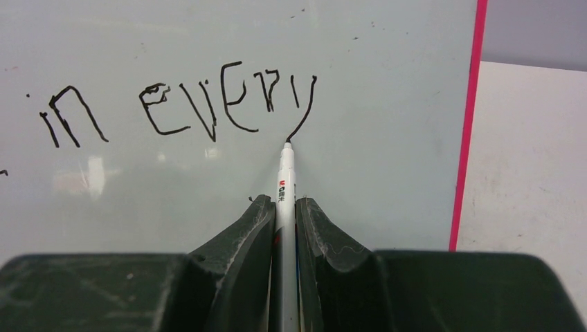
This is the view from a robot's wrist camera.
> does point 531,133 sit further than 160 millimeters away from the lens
yes
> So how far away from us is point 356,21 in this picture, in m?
I'd estimate 0.17 meters.
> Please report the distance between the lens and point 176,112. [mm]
It's 185 millimeters away.
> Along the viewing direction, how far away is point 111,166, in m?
0.19 meters, roughly.
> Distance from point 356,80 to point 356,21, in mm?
About 33 millimeters apart.
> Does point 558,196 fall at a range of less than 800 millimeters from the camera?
yes
